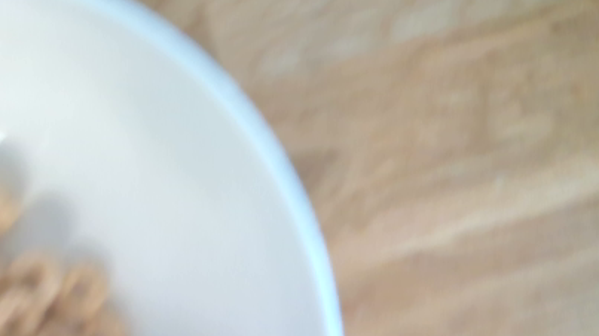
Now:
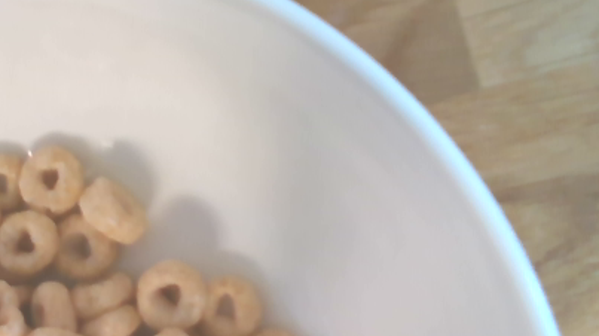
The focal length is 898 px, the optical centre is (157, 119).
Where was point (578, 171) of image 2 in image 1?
[295, 151]
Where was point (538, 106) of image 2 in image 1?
[267, 103]
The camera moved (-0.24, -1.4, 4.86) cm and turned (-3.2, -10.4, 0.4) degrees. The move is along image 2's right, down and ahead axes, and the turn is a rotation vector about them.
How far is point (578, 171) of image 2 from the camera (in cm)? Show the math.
Match in image 1: (295, 151)
Lens distortion: small
Corrected for the turn = (295, 151) rotated by (3.2, 10.4, -0.4) degrees = (469, 99)
Shift in x = 469 - 578 = -109 px
Pixels from centre = 469 - 157 = 312 px
Depth = (focal length * move right - pixels from centre * move ahead) / shift = (898 * (-0.24) - 312 * 4.86) / (-109) = (-215.52 - 1516.32) / (-109) = -1731.84 / (-109) = 15.9 cm
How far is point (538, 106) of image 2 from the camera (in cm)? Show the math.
Match in image 1: (267, 103)
Lens distortion: small
Corrected for the turn = (267, 103) rotated by (3.2, 10.4, -0.4) degrees = (438, 50)
Shift in x = 438 - 538 = -100 px
Pixels from centre = 438 - 157 = 281 px
Depth = (focal length * move right - pixels from centre * move ahead) / shift = (898 * (-0.24) - 281 * 4.86) / (-100) = (-215.52 - 1365.66) / (-100) = -1581.18 / (-100) = 15.8 cm
